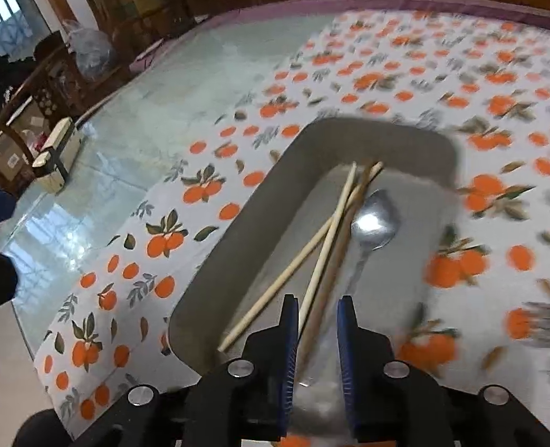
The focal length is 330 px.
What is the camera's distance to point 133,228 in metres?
0.339

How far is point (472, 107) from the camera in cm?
28.0

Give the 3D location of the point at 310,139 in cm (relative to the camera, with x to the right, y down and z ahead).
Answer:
(2.7, -6.7, 25.3)

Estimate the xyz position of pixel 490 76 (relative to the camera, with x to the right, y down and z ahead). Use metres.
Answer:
(0.257, -0.184, 0.303)

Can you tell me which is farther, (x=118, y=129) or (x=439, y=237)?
(x=118, y=129)

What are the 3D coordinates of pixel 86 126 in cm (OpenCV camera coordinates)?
(-47.1, -23.3, 67.8)

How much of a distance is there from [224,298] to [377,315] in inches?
4.05

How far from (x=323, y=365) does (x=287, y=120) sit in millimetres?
272

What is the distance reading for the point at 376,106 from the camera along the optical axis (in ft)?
1.074

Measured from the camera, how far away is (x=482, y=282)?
0.585ft

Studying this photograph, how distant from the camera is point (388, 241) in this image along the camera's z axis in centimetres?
22.0

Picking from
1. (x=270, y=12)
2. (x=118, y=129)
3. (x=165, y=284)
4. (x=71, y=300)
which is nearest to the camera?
(x=165, y=284)

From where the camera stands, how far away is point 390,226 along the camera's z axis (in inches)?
8.53

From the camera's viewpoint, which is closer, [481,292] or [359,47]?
[481,292]

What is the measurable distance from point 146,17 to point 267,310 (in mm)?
1826

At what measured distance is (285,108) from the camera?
1.250 feet

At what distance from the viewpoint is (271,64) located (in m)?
0.493

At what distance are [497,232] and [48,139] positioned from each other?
0.716 meters

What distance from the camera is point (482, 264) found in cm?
18.5

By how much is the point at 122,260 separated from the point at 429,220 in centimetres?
29.1

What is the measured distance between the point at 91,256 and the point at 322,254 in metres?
0.290

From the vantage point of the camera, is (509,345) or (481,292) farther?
(481,292)

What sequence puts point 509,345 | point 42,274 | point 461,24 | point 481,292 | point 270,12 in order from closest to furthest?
point 509,345, point 481,292, point 42,274, point 461,24, point 270,12
